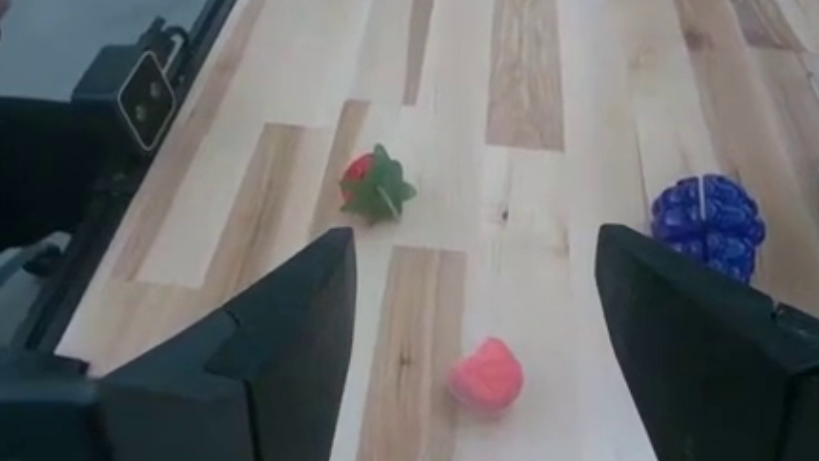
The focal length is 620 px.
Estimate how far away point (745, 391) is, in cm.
6.5
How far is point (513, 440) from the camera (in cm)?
25.4
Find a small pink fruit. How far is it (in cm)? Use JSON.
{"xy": [486, 374], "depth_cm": 24.7}
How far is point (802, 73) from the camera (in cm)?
41.2
